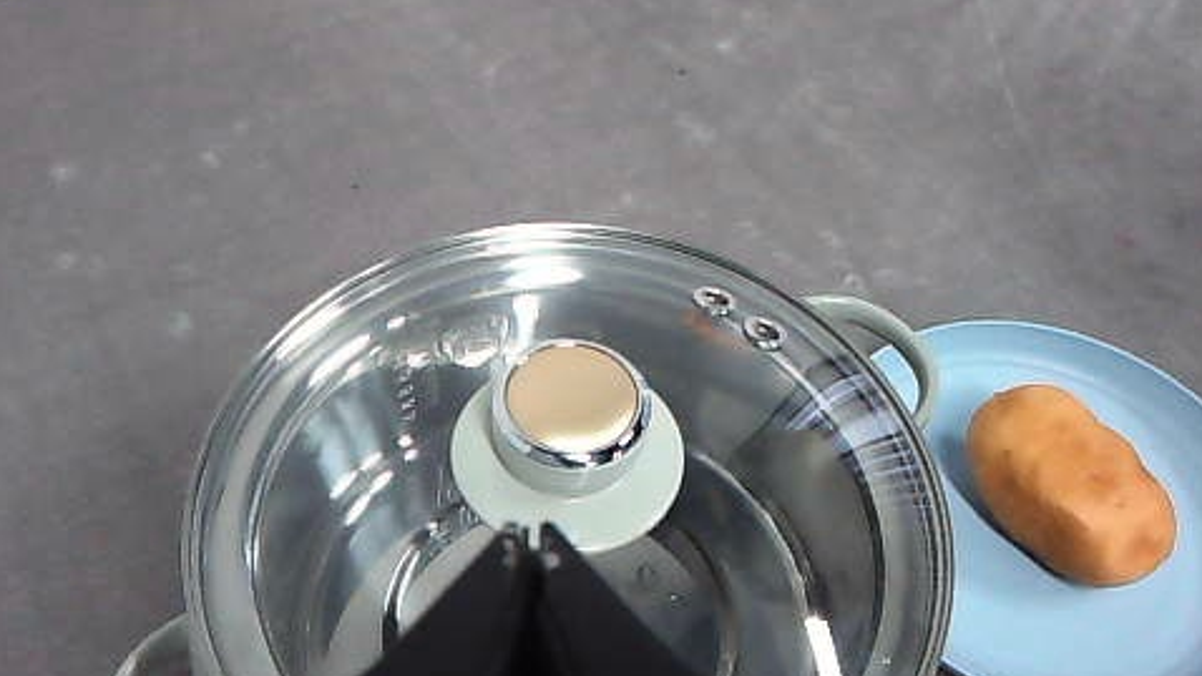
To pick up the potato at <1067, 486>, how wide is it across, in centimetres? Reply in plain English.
The span of the potato at <1067, 486> from edge to edge is 6.0 cm.

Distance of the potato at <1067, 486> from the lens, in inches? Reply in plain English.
Measured from the camera, the potato at <1067, 486> is 18.5 in away.

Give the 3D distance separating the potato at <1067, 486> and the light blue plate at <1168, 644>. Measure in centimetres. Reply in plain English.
Straight-line distance, the potato at <1067, 486> to the light blue plate at <1168, 644>: 8.2 cm.

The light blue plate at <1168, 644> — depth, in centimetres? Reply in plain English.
The light blue plate at <1168, 644> sits 47.9 cm from the camera.

